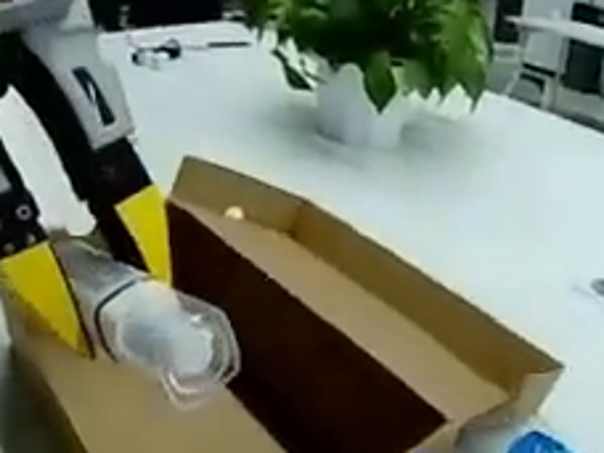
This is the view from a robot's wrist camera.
With respect to the camera, is the box at (279, 449) moved farther or closer when it's brought to the potted green plant? farther
Moving the box at (279, 449) toward the potted green plant: up or down, as seen in the picture? up
left or right: which way must the bottle shift to be centred horizontally in the frame? right
In the robot's view, is the bottle narrower than 6 cm? Yes.
As the image shows it, is the potted green plant left or right of the bottle? right
